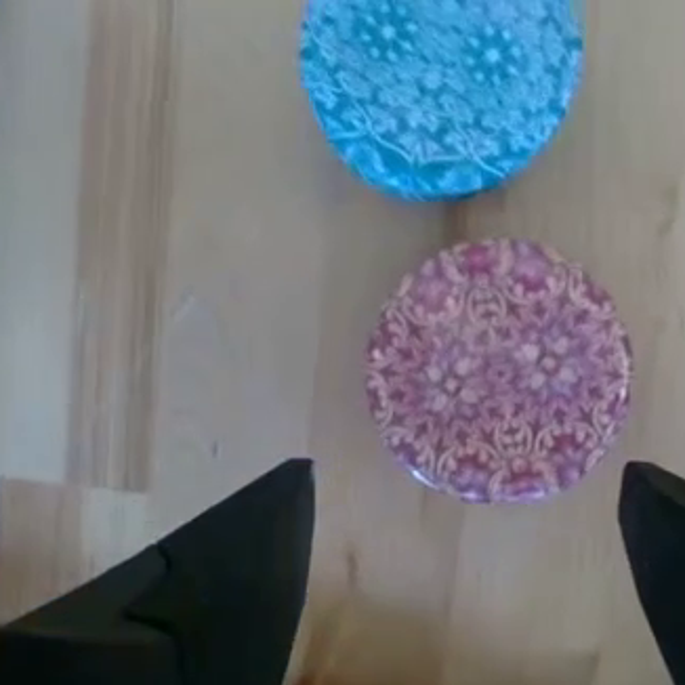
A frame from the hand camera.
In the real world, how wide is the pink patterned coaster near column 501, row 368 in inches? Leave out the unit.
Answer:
2.3
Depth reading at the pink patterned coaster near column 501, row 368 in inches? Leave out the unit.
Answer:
6.0
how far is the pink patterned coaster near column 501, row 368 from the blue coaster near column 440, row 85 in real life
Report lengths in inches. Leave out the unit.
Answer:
2.4
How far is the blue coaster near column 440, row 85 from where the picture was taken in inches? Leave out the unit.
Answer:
5.6
